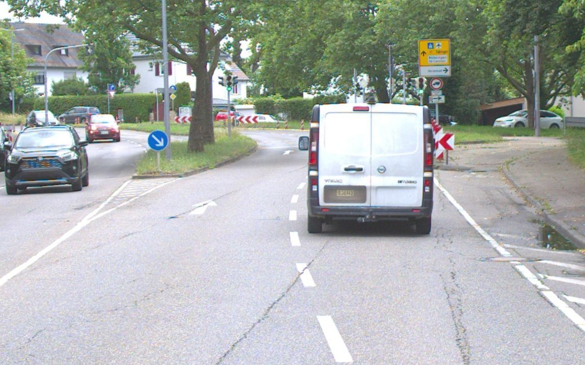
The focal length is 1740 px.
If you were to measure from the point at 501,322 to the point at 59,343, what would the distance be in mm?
3903

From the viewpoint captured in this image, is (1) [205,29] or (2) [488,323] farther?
(1) [205,29]

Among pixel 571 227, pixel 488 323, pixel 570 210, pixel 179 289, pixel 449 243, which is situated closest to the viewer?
pixel 488 323

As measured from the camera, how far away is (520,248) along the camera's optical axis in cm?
2284

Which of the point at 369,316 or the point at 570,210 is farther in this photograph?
the point at 570,210

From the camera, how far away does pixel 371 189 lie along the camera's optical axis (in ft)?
80.7

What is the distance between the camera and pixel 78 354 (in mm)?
12255

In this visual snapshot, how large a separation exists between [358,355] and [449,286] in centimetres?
560

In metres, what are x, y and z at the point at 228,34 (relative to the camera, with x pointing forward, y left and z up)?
(64.51, 2.36, 5.45)

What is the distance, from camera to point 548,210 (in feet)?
105

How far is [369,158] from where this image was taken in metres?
24.6

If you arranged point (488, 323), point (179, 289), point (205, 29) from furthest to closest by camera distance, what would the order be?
point (205, 29), point (179, 289), point (488, 323)

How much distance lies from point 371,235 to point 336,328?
11515mm

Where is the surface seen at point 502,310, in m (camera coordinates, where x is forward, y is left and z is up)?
(15.56, -1.89, -1.14)

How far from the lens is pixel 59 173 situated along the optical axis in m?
43.7

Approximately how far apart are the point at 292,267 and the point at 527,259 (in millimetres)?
3096

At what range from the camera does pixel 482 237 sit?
25.1 m

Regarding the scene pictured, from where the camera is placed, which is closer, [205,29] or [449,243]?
[449,243]

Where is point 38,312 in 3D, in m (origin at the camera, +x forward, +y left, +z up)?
(15.19, 2.20, -1.12)

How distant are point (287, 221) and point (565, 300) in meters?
12.4

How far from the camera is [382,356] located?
12178 mm

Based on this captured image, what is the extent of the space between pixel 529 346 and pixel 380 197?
38.1 ft

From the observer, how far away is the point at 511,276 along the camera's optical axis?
1896 centimetres
